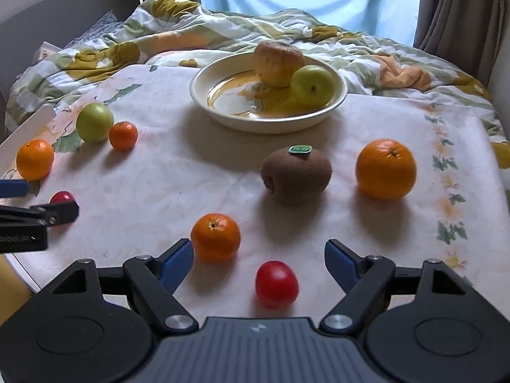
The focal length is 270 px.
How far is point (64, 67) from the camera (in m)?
0.789
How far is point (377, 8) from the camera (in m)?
1.137
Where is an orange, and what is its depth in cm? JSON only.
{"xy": [385, 171], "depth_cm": 20.3}
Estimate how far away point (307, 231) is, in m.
0.212
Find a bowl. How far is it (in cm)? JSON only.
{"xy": [224, 71], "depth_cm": 37.1}
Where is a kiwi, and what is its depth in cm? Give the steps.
Location: (294, 179)
Endpoints: (261, 176), (330, 177)
Span in the image = √((330 - 261)² + (177 - 176)²) = 69 px
Physical span ≈ 5.7 cm
Distance = focal length · physical span / span in the image = 270 · 5.7 / 69 = 22.3 cm
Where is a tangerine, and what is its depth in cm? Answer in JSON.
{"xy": [34, 159], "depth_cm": 24.0}
